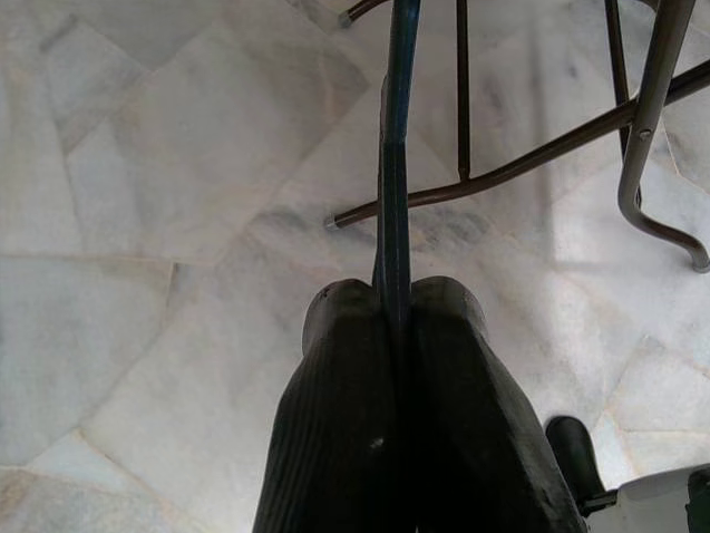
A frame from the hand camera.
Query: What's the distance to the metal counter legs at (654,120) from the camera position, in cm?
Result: Roughly 40.9 centimetres
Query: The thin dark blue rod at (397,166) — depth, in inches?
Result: Roughly 3.4 inches
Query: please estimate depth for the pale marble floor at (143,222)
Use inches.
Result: Roughly 29.5 inches
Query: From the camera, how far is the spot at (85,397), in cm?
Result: Roughly 68.1 centimetres
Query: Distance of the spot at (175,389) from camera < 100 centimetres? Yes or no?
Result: Yes
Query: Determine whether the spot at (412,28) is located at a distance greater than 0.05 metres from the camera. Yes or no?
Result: Yes
